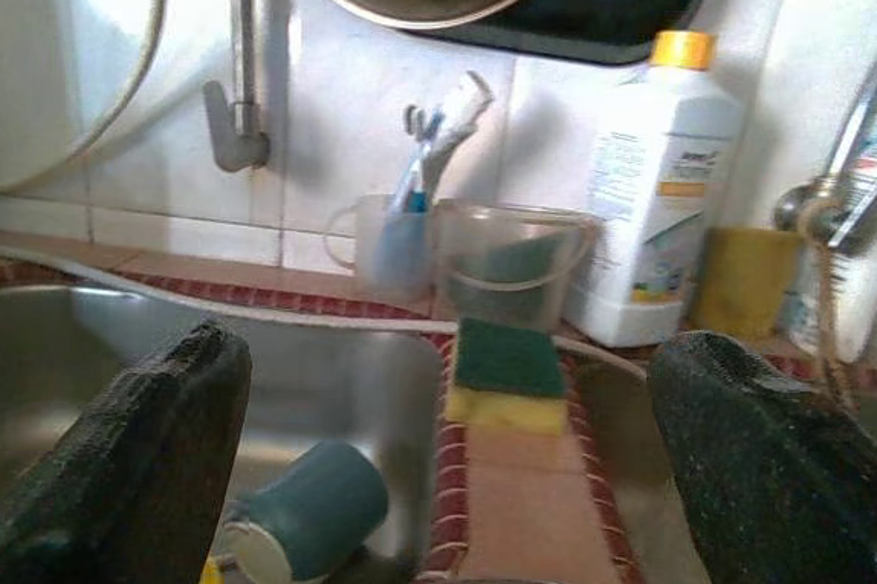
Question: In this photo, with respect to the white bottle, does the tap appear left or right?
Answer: Right

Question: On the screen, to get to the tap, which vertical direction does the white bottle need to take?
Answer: Down

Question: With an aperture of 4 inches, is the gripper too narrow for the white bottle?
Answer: No

